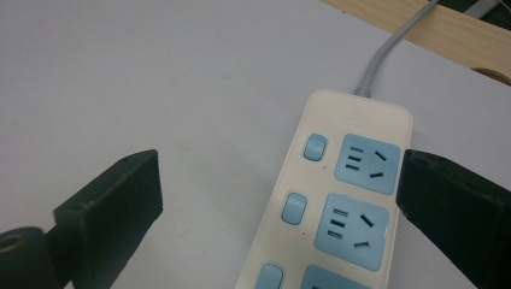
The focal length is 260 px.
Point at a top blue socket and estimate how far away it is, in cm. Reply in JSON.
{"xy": [371, 155], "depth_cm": 15.9}
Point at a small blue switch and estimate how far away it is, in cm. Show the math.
Pixel: (315, 147)
Opposite edges: (311, 161), (318, 135)
Span in the image = √((318 - 311)² + (161 - 135)²) = 27 px
Actual span ≈ 1.8 cm
Depth = focal length × actual span / span in the image = 260 × 1.8 / 27 = 17.3 cm
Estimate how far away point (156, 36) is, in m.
0.29
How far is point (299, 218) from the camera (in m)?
0.15
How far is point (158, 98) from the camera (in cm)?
24.7
